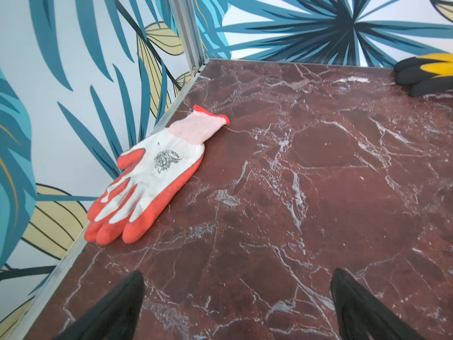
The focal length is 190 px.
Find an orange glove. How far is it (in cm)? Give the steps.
Location: (154, 173)
Edge pixels: (94, 241), (202, 108)
Apparent span = sqrt((202 - 94)^2 + (241 - 108)^2) = 171 px
Physical span: about 21.7 cm
Depth = focal length * physical span / apparent span = 190 * 21.7 / 171 = 24.1 cm
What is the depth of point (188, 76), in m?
0.457
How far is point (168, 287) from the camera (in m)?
0.186
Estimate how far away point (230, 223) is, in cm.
21.3
